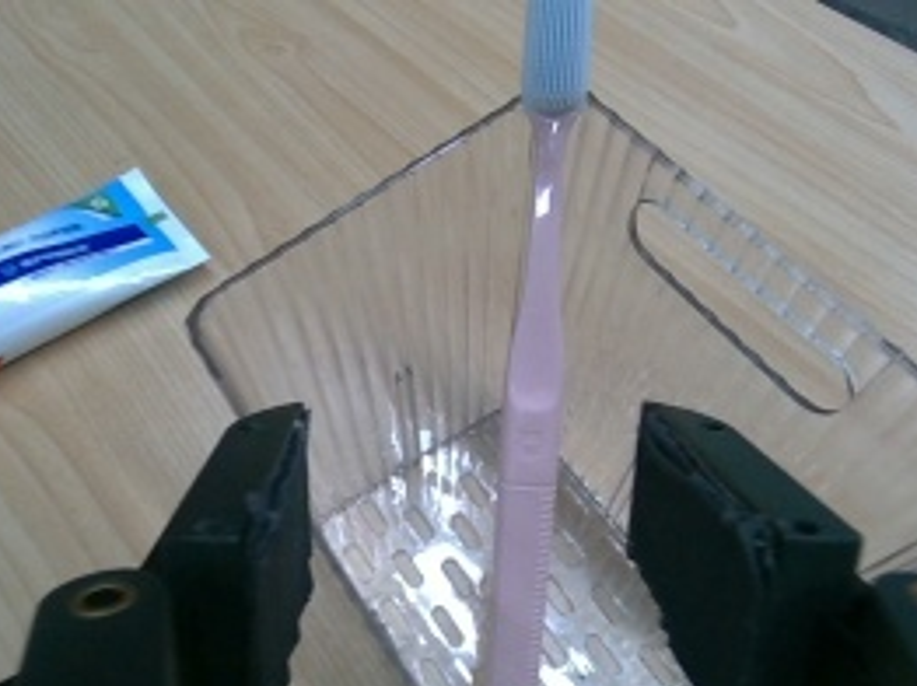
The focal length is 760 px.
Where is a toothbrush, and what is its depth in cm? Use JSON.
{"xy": [530, 376], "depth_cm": 15.7}
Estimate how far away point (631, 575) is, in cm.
21.7
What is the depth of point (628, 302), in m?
0.168
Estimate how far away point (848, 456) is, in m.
0.134
